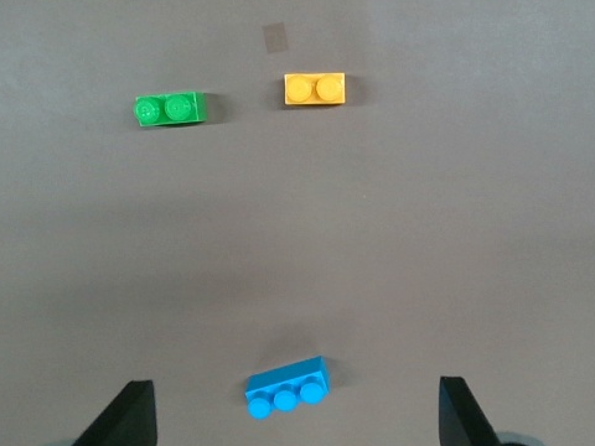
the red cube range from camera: Not in frame
range to pixel x=171, y=314: 59.7 centimeters
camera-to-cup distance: Not found
blue brick (x, y): x=288, y=388
pixel x=84, y=366 camera distance: 61.9 centimeters
green brick visible: Yes
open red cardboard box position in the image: Not visible
